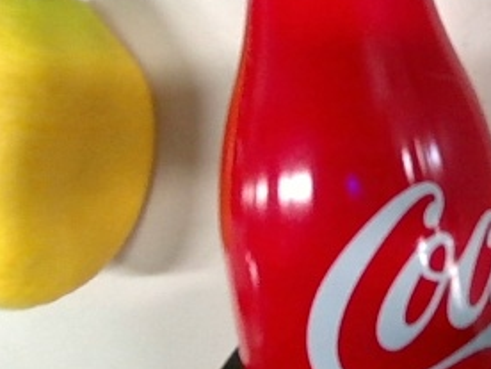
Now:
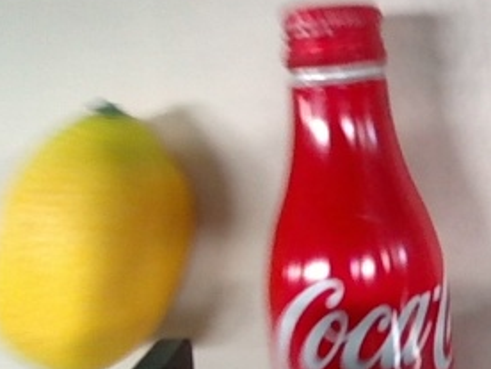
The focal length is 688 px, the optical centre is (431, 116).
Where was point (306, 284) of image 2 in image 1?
[272, 181]
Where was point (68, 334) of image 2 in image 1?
out of view
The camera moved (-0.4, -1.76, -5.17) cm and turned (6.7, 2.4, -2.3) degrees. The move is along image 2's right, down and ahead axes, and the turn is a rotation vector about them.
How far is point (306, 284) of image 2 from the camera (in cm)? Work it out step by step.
Match in image 1: (272, 181)
Lens distortion: small
Without the rotation = (272, 181) rotated by (-6.7, -2.4, 2.3) degrees = (234, 257)
Parallax in x = 234 − 306 = -72 px
Pixels from centre = 234 − 431 = -197 px
Depth = (focal length × move right − pixels from centre × move ahead) ÷ parallax = (688 × (-0.4) − (-197) × (-5.17)) ÷ (-72) = (-275.2 − 1018.49) ÷ (-72) = -1293.69 ÷ (-72) = 18.0 cm
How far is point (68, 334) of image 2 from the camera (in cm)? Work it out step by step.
Match in image 1: out of view, so can't triangulate
Depth by eye ≈ 20.6 cm
